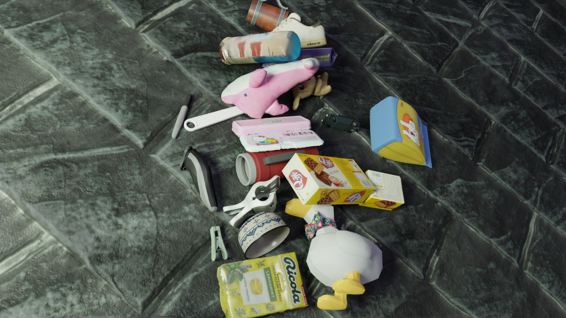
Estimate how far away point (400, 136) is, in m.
1.156
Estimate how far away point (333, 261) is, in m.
0.859
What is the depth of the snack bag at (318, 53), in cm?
117.6
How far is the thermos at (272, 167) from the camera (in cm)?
98.6
